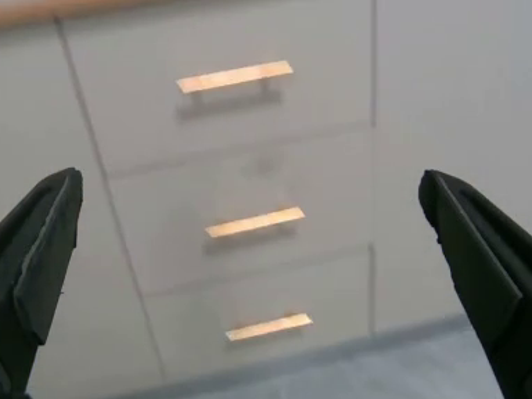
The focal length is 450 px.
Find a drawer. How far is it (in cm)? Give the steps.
Position in the image: (295, 21)
Edge pixels: (84, 98), (370, 45)
Size in pixels = √((370 - 84)² + (98 - 45)²) = 291 px
True size ≈ 38.7 cm
Depth = focal length · true size / size in pixels = 450 · 38.7 / 291 = 59.8 cm
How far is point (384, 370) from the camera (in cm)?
89.9
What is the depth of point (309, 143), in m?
0.660
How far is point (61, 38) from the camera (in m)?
0.539
